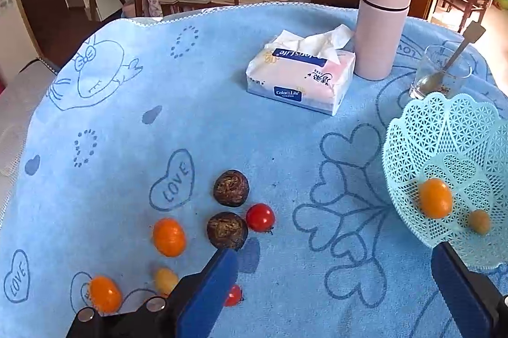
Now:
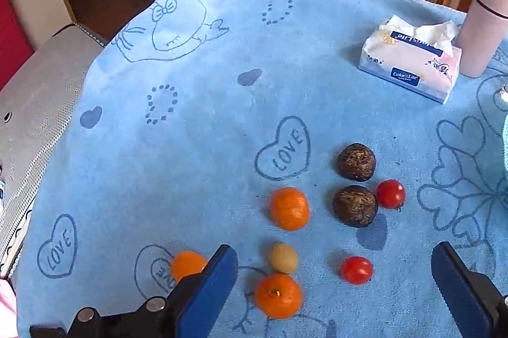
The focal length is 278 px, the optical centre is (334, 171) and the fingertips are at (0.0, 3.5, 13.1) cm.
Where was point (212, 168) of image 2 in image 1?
[118, 204]
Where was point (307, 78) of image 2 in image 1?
[196, 110]
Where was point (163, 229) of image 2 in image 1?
[86, 258]
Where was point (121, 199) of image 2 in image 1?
[57, 235]
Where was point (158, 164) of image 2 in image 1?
[82, 203]
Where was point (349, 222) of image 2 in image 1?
[219, 247]
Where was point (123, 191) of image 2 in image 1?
[58, 228]
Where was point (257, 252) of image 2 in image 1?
[149, 276]
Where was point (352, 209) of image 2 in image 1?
[218, 235]
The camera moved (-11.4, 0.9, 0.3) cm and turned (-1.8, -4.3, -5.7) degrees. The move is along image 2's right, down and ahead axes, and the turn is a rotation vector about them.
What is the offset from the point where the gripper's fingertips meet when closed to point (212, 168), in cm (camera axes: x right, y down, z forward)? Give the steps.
In image 1: (118, 204)
Lens distortion: too large to triangulate
Depth ≈ 27.8 cm
Right of the camera ≈ -13.1 cm
Down from the camera ≈ -0.3 cm
Offset = (right, down, depth) − fingertips = (-13.1, -0.3, 27.8) − (0.0, 3.5, 13.1) = (-13.1, -3.8, 14.7) cm
Would closing now pinch that exact spot? no
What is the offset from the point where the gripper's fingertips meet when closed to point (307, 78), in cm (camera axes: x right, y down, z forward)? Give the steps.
In image 1: (196, 110)
Lens distortion: too large to triangulate
Depth ≈ 34.5 cm
Right of the camera ≈ -3.5 cm
Down from the camera ≈ -12.0 cm
Offset = (right, down, depth) − fingertips = (-3.5, -12.0, 34.5) − (0.0, 3.5, 13.1) = (-3.5, -15.5, 21.4) cm
Would closing now pinch that exact spot? no
